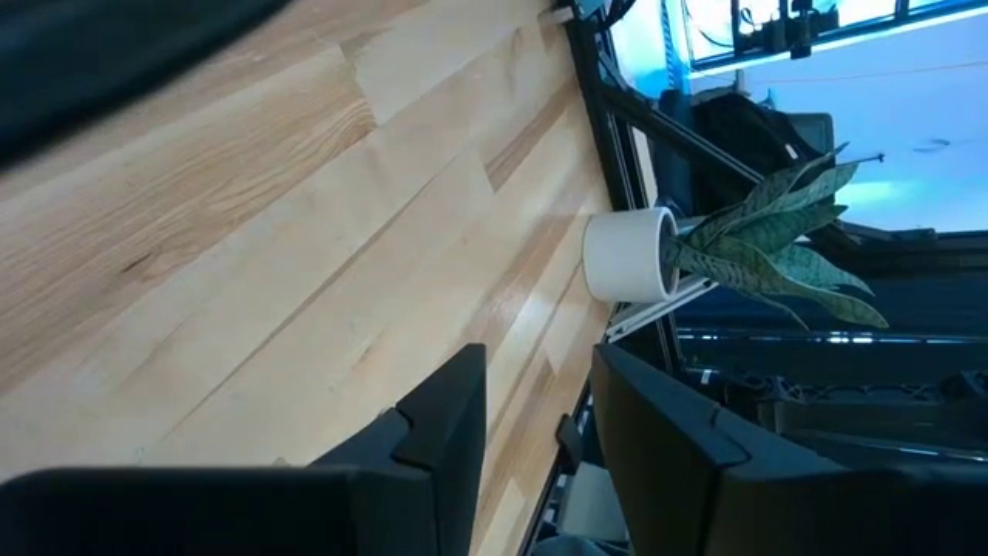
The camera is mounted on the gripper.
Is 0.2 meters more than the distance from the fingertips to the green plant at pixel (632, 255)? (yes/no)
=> No
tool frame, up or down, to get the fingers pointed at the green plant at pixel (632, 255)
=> Down
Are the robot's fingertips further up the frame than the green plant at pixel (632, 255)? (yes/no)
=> No
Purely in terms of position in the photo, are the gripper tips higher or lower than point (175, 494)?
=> Higher
